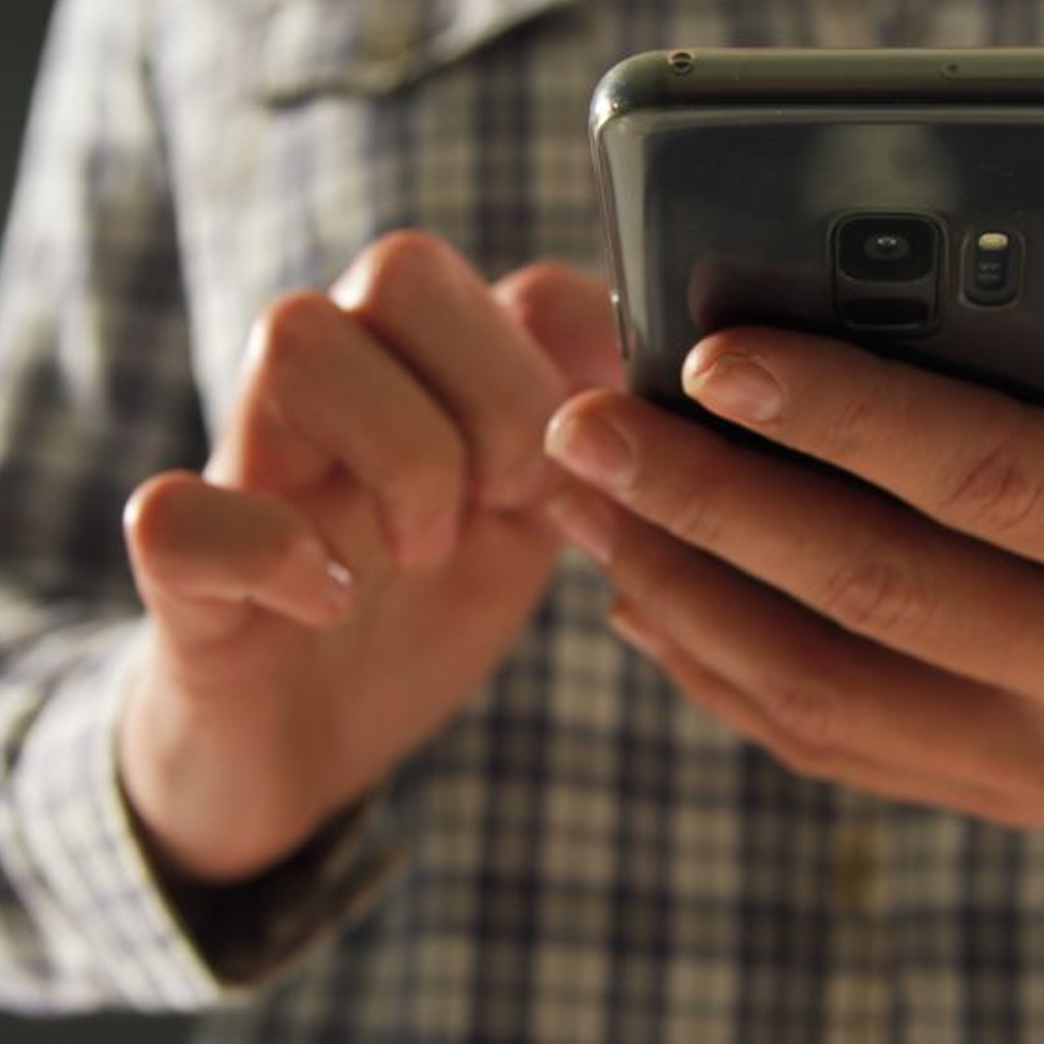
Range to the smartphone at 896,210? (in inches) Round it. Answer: 11
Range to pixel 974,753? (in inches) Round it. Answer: 13
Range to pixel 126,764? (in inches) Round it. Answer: 15
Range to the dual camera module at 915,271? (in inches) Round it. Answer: 11
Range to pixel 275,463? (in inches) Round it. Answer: 13
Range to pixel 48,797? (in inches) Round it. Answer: 16
